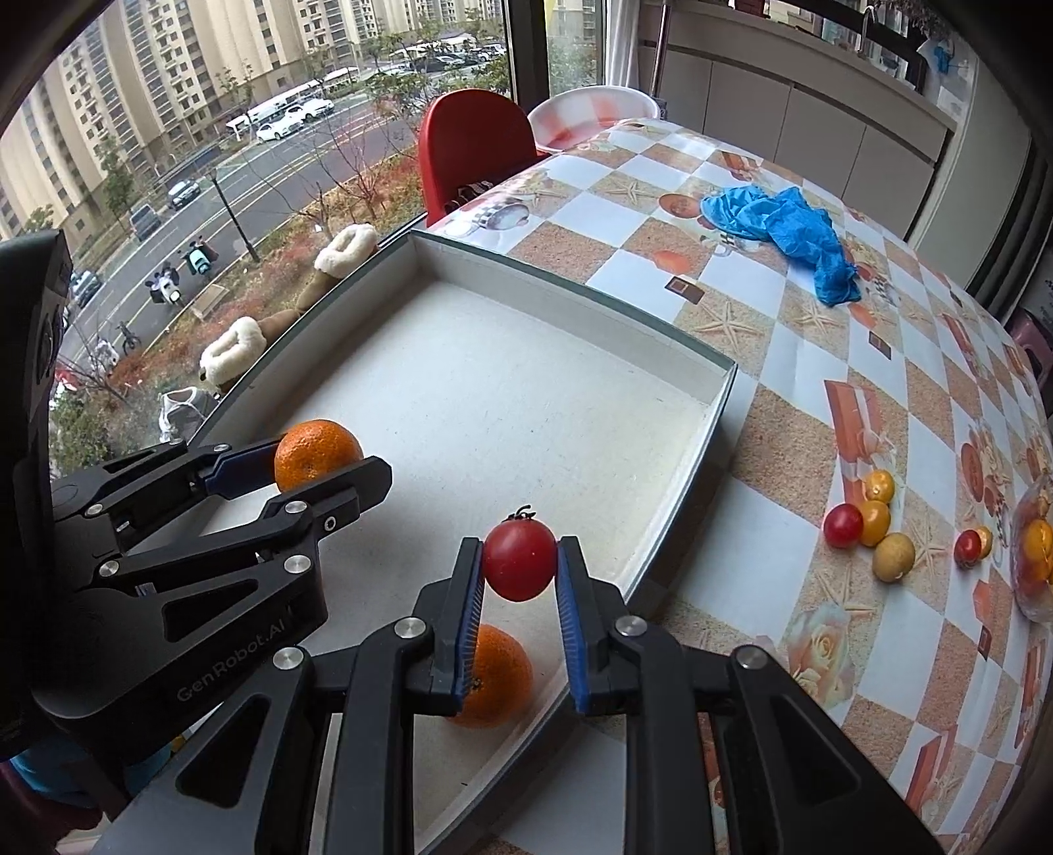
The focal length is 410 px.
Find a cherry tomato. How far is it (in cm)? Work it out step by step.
Pixel: (518, 558)
Opposite edges: (494, 526), (545, 588)
Span in pixels = √((545 - 494)² + (588 - 526)²) = 80 px
True span ≈ 2.3 cm
Distance = focal length · true span / span in pixels = 410 · 2.3 / 80 = 11.8 cm
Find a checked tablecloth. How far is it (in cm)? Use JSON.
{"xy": [777, 421], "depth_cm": 19.1}
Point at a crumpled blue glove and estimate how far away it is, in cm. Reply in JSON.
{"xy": [787, 227], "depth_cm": 24.7}
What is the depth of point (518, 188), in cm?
30.6
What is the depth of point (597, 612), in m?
0.09
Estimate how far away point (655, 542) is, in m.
0.14
